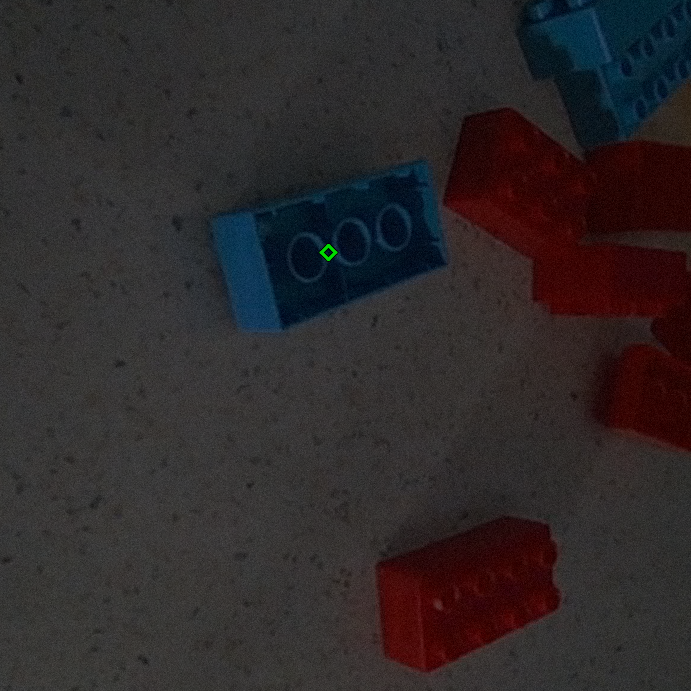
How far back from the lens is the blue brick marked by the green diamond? 24.8 cm
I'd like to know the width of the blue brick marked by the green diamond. 3.1 cm
